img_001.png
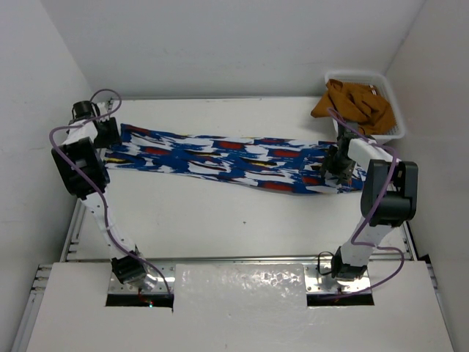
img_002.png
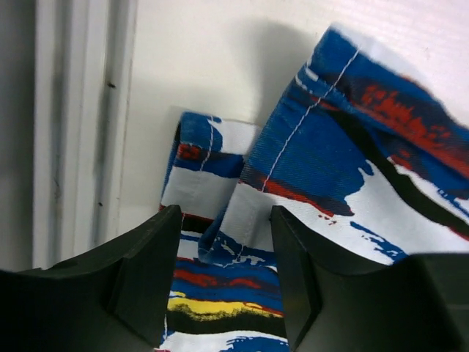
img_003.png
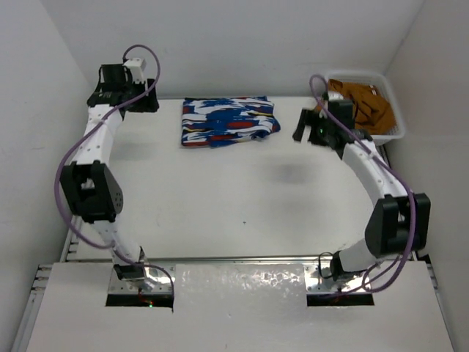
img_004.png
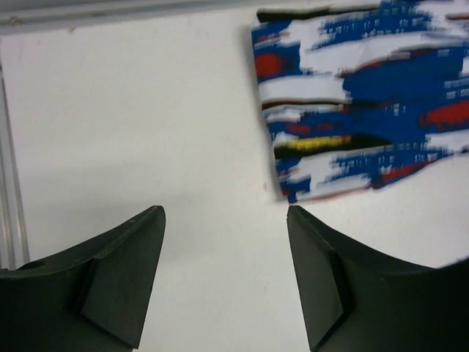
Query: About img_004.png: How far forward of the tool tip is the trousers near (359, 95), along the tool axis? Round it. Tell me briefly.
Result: 22 centimetres ahead.
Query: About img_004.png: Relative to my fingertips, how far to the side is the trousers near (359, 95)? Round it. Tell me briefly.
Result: 16 centimetres to the right.
